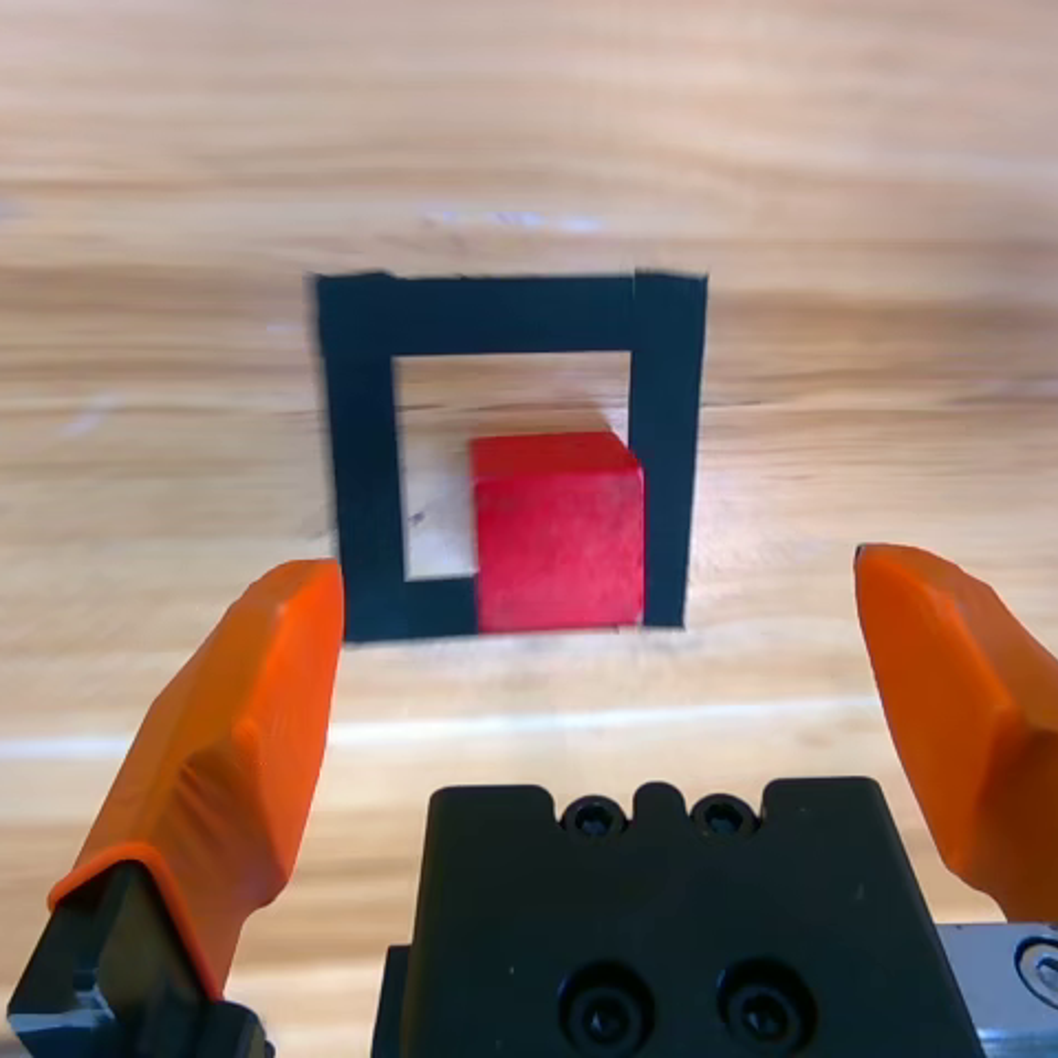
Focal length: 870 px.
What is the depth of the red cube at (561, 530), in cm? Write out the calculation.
True size ≈ 3.8 cm
Edges: (476, 534), (642, 528)
Size in the image = √((642 − 476)² + (534 − 528)²) = 166 px
Depth = focal length × true size / size in the image = 870 × 3.8 / 166 = 19.9 cm
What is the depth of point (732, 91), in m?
0.215
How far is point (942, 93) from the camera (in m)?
0.220
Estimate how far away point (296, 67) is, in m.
0.203
